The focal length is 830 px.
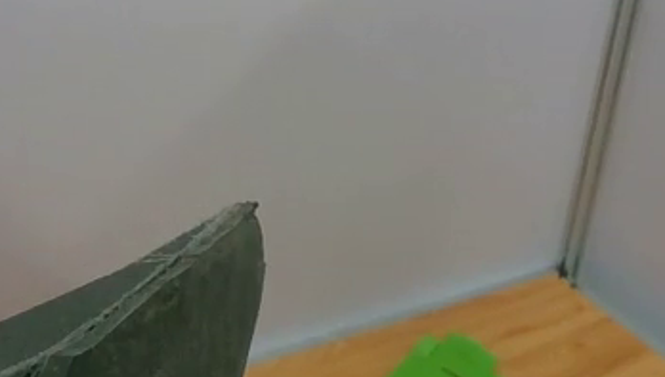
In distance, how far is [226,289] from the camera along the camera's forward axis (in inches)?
5.13

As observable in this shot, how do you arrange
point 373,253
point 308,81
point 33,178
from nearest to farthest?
point 33,178 < point 308,81 < point 373,253

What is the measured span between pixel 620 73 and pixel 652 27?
89 mm

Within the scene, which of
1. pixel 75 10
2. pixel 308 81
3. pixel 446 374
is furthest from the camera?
pixel 446 374

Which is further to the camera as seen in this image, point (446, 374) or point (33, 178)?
point (446, 374)

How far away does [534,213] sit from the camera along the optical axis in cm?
122.0

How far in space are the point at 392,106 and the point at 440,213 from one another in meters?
0.19

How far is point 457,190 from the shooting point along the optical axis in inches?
44.10

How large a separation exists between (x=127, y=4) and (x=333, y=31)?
0.732ft

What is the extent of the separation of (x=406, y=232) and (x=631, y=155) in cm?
35.3

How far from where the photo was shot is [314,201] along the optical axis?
1014 mm

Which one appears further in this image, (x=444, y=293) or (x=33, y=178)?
(x=444, y=293)

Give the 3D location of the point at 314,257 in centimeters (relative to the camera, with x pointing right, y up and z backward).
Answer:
(-1.8, -8.3, -105.1)

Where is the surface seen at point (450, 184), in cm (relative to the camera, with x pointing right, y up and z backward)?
(16.0, 0.5, -111.0)

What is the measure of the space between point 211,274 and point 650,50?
108.9cm

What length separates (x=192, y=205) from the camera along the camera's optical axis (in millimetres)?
939

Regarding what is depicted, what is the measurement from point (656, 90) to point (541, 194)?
0.763 ft

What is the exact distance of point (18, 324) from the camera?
9.7 centimetres

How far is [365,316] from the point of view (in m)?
1.12

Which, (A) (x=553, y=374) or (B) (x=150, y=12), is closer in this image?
(B) (x=150, y=12)

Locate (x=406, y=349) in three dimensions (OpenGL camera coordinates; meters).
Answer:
(0.097, -0.204, -1.074)

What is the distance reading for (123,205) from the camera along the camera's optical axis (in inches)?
35.60

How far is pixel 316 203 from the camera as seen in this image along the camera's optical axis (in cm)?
101.8
